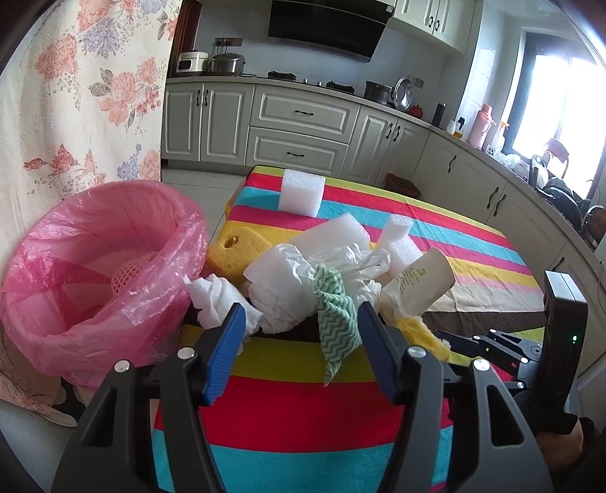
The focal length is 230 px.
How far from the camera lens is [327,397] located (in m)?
0.177

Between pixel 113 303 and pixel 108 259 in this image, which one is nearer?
pixel 113 303

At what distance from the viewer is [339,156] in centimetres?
163.7

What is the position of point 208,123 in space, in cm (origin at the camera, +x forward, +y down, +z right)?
(145.2, -93.7, -69.1)

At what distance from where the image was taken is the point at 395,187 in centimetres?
153.3

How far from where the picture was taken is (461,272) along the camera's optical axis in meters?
0.351

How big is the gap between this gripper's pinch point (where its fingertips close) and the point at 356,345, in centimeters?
9.3

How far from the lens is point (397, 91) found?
1382 millimetres

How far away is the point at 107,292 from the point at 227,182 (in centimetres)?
152.1

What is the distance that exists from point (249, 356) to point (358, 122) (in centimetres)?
167.6

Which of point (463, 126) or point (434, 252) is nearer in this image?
point (434, 252)

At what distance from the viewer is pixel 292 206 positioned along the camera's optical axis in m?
0.367

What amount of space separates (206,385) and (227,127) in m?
1.781

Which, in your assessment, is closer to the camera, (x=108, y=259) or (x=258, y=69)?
(x=108, y=259)

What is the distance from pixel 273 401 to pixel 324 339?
0.235 feet

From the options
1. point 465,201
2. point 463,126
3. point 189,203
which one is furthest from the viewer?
point 463,126

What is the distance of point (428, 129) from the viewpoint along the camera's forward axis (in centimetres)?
143.1

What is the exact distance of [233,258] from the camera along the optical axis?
24.0cm

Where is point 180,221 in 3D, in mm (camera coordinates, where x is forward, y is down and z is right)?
(187, -25, -108)

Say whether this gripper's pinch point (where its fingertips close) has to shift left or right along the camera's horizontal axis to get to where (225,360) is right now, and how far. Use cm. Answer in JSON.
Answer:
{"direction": "left", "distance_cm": 3.0}

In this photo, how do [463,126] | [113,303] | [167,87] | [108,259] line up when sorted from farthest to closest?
[463,126] → [167,87] → [108,259] → [113,303]

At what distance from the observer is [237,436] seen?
0.137 metres

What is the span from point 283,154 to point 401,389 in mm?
1757

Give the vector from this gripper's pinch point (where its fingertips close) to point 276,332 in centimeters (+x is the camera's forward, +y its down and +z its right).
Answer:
(6.6, 3.8, -2.2)

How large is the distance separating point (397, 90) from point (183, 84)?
1.603m

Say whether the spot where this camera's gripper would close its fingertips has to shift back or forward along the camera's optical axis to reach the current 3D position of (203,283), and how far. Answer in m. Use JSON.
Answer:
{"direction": "forward", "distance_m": 0.035}

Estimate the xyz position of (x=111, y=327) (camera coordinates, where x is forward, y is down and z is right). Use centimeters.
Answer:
(10.4, 4.8, -11.8)
